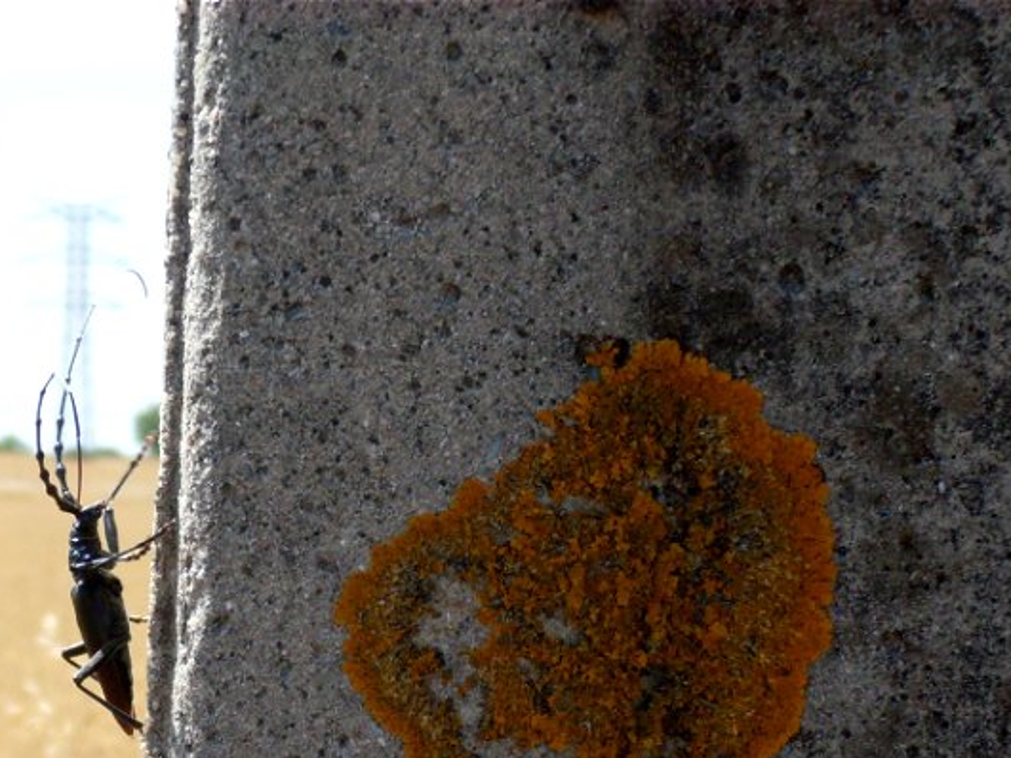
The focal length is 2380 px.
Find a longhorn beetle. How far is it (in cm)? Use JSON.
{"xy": [90, 560], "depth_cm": 31.4}
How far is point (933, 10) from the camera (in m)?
0.230
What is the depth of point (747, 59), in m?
0.233
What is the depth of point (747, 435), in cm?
23.4
